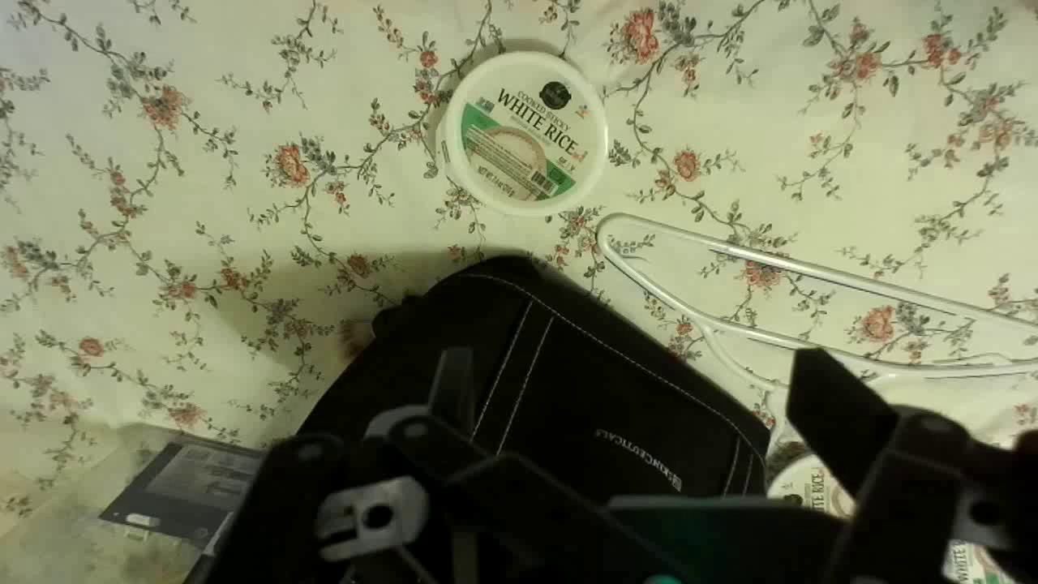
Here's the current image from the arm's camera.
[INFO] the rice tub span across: 0.139 meters
